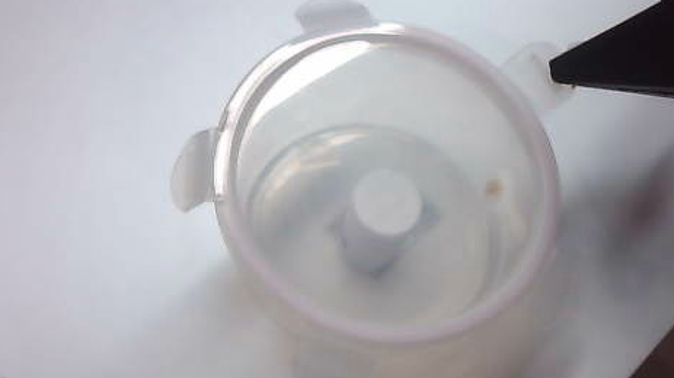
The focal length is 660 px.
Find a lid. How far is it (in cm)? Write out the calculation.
Pixel: (385, 186)
Edge pixels: (239, 86), (530, 279)
Size in pixels = √((530 - 239)² + (279 - 86)²) = 349 px
Real size ≈ 15.3 cm
Distance from the camera = focal length × real size / size in pixels = 660 × 15.3 / 349 = 28.9 cm
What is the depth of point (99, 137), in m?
0.35
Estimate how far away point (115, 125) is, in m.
0.36
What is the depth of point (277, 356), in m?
0.34
